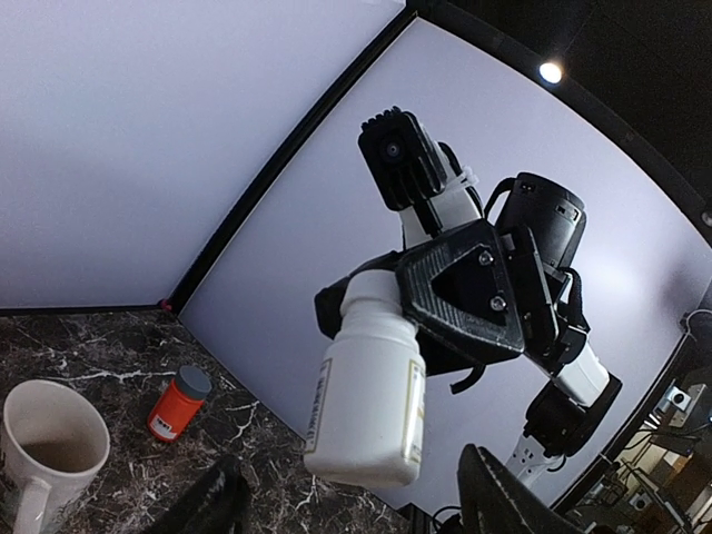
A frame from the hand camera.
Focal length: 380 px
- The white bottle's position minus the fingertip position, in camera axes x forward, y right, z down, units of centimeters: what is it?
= 0.2, 0.2, -1.0
